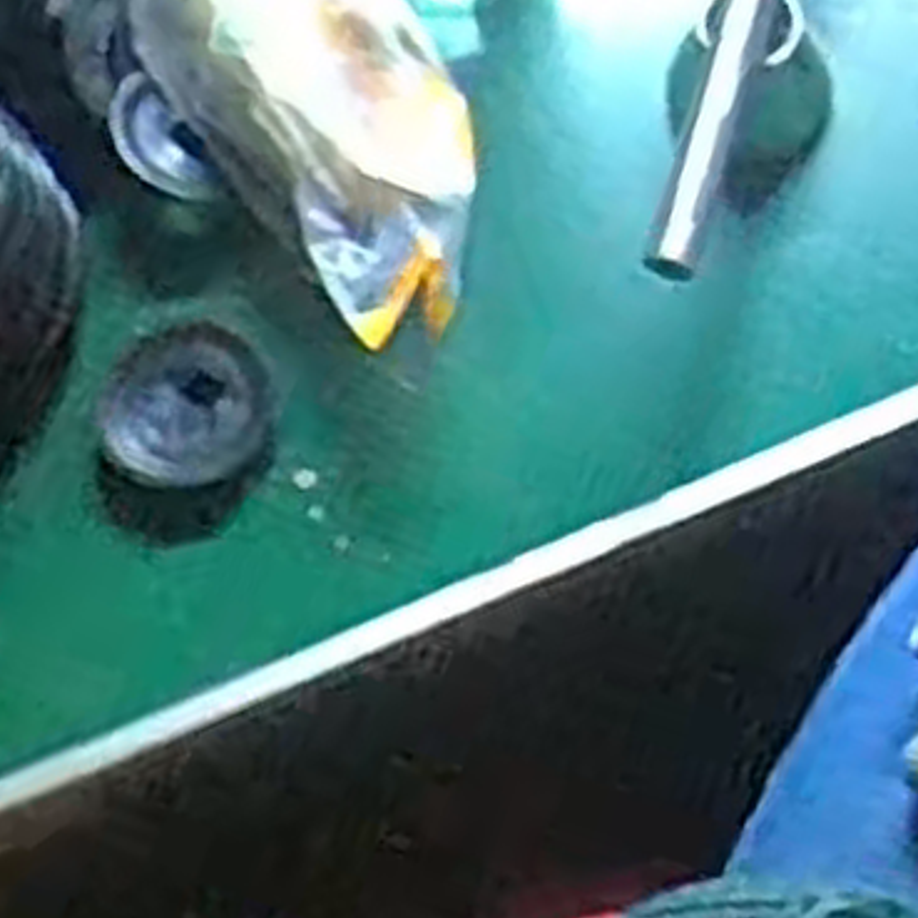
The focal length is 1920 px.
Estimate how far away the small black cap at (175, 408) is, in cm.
67.9
